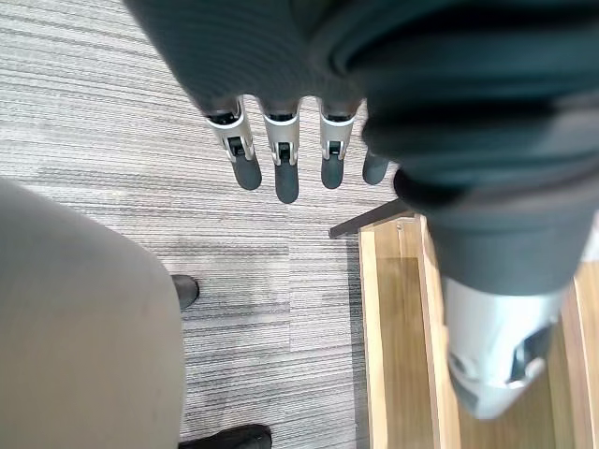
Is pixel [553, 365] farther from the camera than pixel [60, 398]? yes
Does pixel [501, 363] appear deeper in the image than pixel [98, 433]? no
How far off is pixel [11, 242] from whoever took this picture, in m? 0.089 m
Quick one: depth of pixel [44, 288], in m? 0.093 m
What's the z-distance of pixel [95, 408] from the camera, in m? 0.100 m
